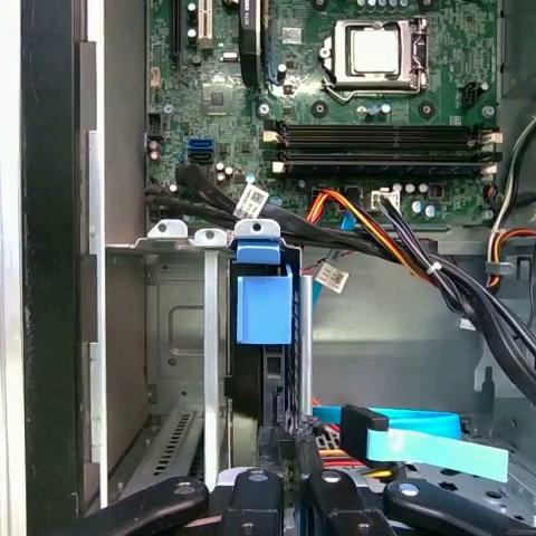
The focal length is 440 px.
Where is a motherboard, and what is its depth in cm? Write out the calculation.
Location: (364, 99)
Opposite edges: (149, 113), (496, 113)
Size in pixels = 496 − 149 = 347 px
Physical size ≈ 24.2 cm
Depth = focal length × physical size / size in pixels = 440 × 24.2 / 347 = 30.7 cm
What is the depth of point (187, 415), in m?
0.302
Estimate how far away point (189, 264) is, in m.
0.323
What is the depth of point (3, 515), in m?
0.329
